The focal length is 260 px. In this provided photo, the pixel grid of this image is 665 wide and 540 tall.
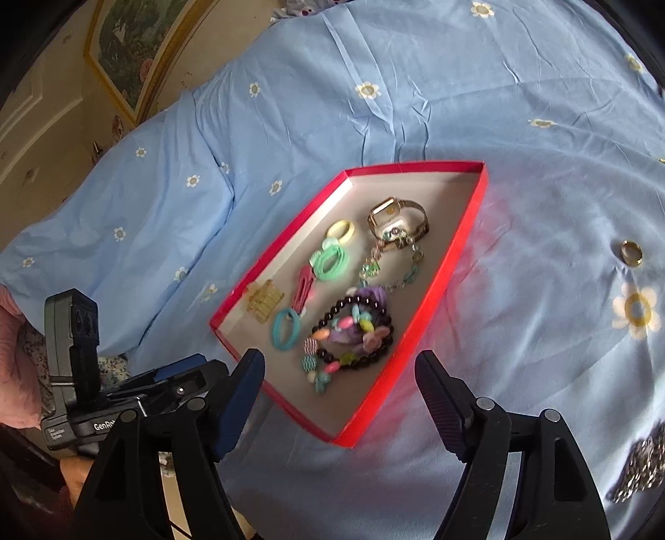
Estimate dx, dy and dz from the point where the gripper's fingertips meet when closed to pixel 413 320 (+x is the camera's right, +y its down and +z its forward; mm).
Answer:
(44, -15, 17)

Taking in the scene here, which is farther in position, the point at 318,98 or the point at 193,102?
the point at 193,102

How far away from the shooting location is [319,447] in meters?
0.144

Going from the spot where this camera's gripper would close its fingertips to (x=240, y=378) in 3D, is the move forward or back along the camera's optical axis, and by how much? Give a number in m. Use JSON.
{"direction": "back", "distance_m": 0.043}

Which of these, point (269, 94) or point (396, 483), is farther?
point (269, 94)

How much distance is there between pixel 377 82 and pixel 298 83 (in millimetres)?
189

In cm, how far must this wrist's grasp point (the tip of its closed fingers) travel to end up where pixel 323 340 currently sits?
7.4

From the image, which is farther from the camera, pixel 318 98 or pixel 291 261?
pixel 318 98

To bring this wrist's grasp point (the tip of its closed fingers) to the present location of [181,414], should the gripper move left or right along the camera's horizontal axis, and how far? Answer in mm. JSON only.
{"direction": "left", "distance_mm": 51}

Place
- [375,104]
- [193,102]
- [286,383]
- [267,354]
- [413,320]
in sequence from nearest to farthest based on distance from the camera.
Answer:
[413,320], [286,383], [267,354], [375,104], [193,102]

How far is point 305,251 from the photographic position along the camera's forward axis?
1.017 ft

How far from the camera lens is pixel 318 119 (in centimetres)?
47.6

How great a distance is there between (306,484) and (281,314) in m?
0.153

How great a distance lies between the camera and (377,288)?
0.647ft

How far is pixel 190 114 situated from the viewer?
66.7 cm

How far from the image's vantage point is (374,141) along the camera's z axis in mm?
431

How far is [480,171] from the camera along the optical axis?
22.3cm

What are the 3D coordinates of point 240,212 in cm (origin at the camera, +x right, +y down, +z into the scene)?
(-27.9, -20.9, 67.3)

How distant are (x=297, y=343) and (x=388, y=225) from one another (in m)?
0.150

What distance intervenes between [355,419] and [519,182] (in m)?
0.263

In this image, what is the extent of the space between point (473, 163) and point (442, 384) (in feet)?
0.797

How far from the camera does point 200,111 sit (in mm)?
654

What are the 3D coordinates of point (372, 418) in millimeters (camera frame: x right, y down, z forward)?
(21, 81, 140)

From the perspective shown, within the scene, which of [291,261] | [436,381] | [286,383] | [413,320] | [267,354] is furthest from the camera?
[291,261]

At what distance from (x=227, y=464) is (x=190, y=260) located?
60.4 cm

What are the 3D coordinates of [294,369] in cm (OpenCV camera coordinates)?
(-3.6, 7.0, 20.1)

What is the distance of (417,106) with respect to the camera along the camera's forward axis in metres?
0.370
